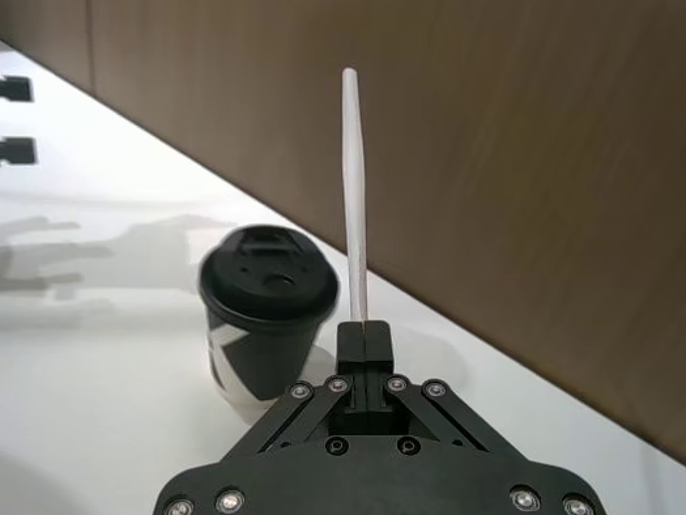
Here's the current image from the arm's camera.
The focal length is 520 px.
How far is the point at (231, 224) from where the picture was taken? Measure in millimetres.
533
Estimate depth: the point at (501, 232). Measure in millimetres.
420
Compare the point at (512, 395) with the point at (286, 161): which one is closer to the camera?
point at (512, 395)
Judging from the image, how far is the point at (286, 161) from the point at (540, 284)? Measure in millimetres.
278
